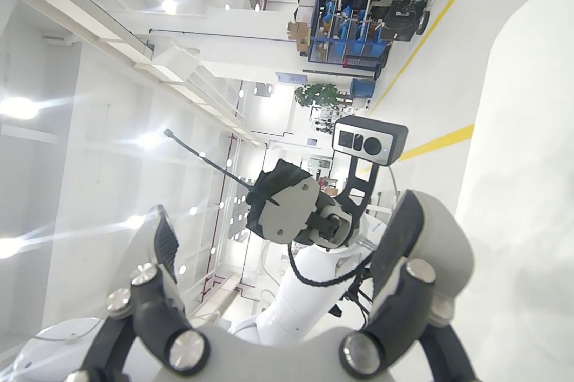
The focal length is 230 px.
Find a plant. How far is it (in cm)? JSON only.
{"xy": [319, 95], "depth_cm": 550.3}
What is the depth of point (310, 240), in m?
0.21
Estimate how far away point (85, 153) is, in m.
4.22
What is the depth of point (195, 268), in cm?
746.9
